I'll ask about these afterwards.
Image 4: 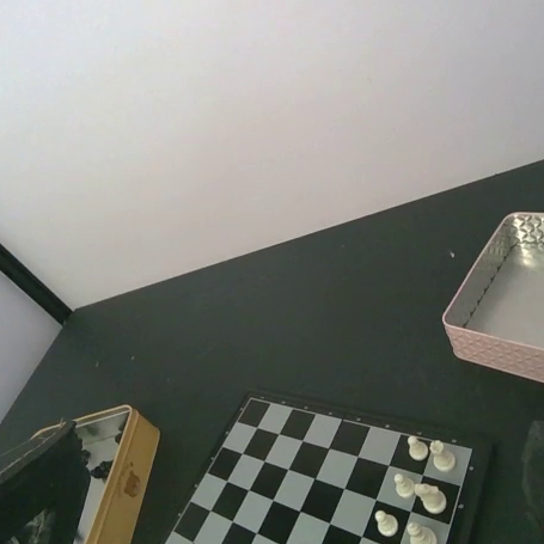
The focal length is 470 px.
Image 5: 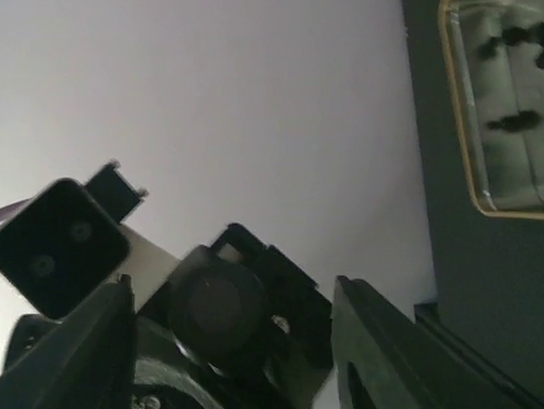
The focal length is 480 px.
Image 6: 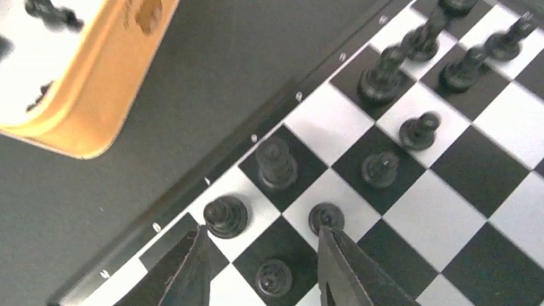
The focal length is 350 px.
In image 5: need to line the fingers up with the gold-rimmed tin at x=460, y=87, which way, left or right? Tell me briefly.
Easy: right.
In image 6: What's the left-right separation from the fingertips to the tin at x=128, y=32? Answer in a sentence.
My estimate is 6.9 centimetres to the left.
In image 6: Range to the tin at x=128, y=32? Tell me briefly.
Estimated at 17.9 centimetres.
